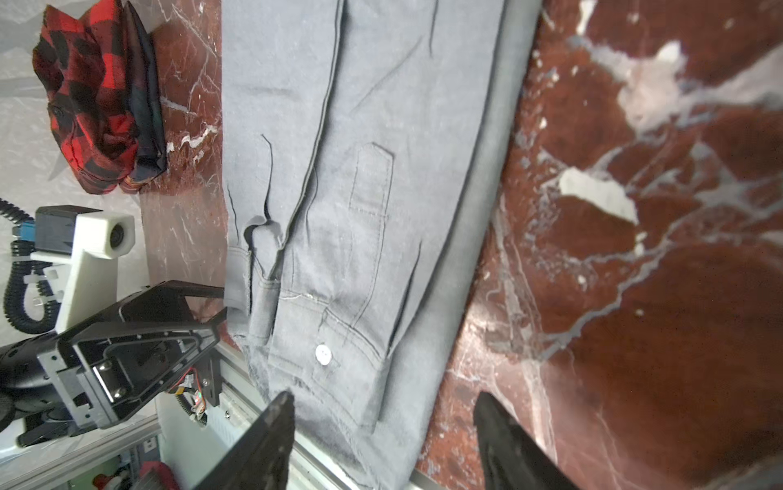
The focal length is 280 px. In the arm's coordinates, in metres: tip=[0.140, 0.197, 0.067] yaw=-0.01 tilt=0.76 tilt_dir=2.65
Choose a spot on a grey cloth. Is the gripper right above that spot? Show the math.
Grey cloth: pixel (357, 283)
Spot straight below the gripper: (452, 340)
Offset right in the image: about -0.056 m
Offset up in the image: about 0.020 m
Image right, in the arm's axes = (cos(yaw), sin(yaw)) = (cos(-0.01), sin(-0.01)) = (1.000, -0.010)
Image up, in the arm's axes = (-sin(yaw), cos(yaw)) = (0.010, 1.000)
Move = offset right * image right + offset up * image up = -0.056 * (1.000, -0.010) + 0.020 * (0.010, 1.000) = (-0.056, 0.021) m
New position = tip + move = (0.140, 0.197) + (-0.056, 0.021) = (0.084, 0.218) m
Distance to move = sqrt((-0.056)^2 + 0.021^2) = 0.060 m
Lined up (within 0.02 m)? 0.060 >= 0.02, so no
